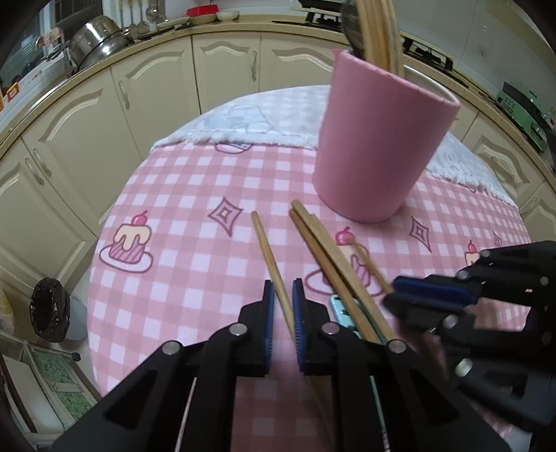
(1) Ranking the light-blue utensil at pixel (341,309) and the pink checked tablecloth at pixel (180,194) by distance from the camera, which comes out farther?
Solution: the pink checked tablecloth
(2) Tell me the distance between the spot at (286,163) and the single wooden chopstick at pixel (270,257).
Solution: 9.4 centimeters
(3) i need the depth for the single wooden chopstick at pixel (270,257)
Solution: 13.9 centimeters
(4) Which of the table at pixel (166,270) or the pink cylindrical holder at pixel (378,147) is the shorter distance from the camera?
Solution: the pink cylindrical holder
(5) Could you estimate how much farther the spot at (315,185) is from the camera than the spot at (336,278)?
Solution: 4.6 centimeters
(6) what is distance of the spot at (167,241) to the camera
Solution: 14.0 centimeters
